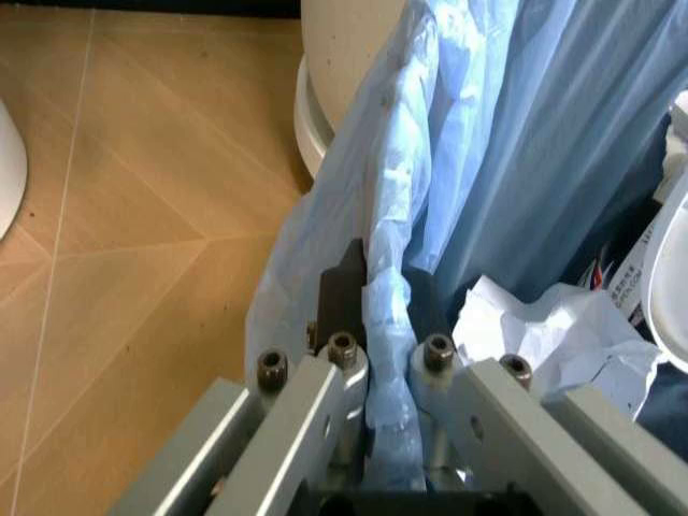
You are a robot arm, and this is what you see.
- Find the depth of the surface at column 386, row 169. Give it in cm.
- 11.5 cm
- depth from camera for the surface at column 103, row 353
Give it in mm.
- 418 mm
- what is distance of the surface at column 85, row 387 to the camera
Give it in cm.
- 39.9 cm
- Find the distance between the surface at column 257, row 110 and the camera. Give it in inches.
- 25.4 in
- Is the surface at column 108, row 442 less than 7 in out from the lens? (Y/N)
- N
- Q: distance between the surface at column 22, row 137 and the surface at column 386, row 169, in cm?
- 64.6 cm
